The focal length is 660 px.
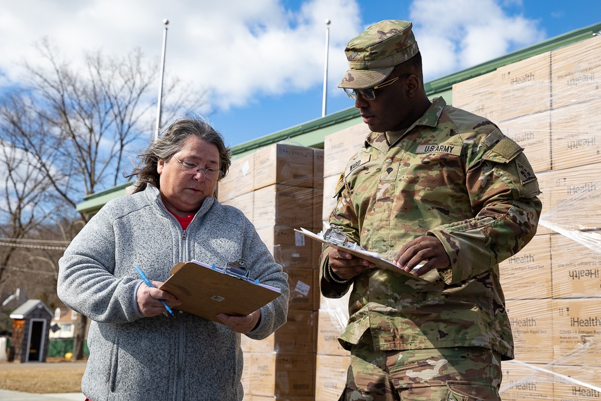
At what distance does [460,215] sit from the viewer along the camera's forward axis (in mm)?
2139

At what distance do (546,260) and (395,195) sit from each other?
1.59 m

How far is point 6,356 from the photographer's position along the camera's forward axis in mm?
29688

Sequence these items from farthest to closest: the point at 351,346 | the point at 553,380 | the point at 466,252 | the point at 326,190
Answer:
1. the point at 326,190
2. the point at 553,380
3. the point at 351,346
4. the point at 466,252

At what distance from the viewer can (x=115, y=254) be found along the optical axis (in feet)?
8.12

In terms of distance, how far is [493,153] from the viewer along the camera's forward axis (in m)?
2.06

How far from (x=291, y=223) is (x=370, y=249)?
10.6 feet

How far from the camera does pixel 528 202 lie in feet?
6.73

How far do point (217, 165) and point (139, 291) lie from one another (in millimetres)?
638

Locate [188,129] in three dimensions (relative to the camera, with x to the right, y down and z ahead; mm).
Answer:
(-456, -289, 2688)

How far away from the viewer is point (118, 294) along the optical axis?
7.50 feet

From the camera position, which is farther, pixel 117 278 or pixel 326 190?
pixel 326 190

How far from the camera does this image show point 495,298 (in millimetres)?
2135

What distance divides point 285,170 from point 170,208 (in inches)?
112

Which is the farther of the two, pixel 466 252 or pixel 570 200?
pixel 570 200

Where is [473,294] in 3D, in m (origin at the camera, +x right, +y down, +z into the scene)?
(0.54, 0.29, 2.06)

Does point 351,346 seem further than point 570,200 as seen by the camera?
No

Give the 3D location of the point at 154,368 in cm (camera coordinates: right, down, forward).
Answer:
(-52, 60, 237)

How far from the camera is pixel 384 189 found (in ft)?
7.38

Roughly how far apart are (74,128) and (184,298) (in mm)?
27003

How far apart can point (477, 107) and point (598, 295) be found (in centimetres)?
134

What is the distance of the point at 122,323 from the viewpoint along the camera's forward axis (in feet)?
7.87

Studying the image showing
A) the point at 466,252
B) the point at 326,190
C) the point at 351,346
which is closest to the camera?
the point at 466,252
